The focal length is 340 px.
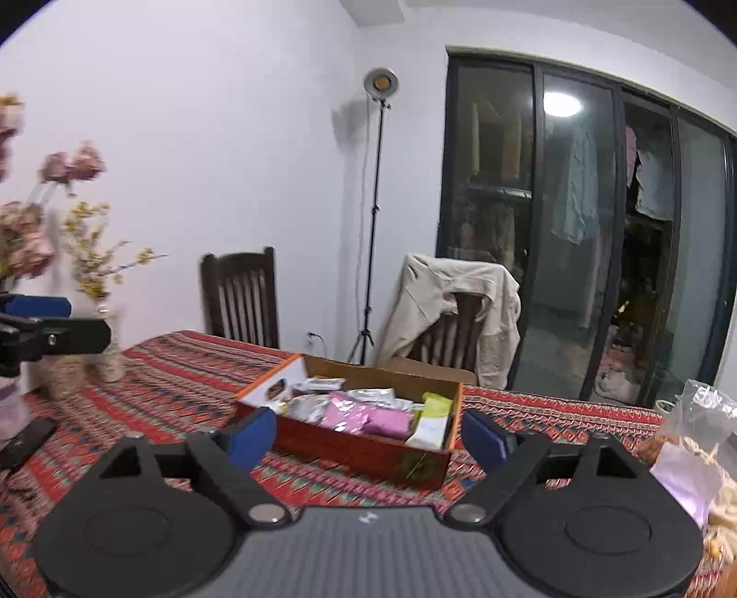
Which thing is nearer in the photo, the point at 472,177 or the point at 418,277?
the point at 418,277

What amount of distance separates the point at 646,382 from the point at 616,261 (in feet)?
2.96

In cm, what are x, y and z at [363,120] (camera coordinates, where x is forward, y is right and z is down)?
(176.6, -3.6, -126.6)

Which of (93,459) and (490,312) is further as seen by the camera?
(490,312)

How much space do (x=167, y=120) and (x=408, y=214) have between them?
4.665 ft

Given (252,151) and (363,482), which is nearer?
(363,482)

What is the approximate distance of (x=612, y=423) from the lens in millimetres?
565

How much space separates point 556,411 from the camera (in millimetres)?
625

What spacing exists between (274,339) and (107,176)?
0.93 m

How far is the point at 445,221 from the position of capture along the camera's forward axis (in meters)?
1.90

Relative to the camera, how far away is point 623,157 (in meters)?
1.45

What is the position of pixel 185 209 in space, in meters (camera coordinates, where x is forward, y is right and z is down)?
(0.865, -0.546, -0.367)

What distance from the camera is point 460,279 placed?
1292 mm

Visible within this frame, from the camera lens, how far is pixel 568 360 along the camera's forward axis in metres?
2.09

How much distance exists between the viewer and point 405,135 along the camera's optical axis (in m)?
1.74

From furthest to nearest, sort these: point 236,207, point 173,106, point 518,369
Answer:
point 518,369 > point 236,207 > point 173,106

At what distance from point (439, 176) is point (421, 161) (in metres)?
0.13

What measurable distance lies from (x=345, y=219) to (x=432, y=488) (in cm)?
183.2

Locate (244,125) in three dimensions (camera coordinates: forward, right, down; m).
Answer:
(1.009, -0.449, -0.746)

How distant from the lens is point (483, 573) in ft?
0.13

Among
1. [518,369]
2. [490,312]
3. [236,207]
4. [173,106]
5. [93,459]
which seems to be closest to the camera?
[93,459]

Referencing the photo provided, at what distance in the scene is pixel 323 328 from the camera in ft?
6.59

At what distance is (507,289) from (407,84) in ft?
4.64
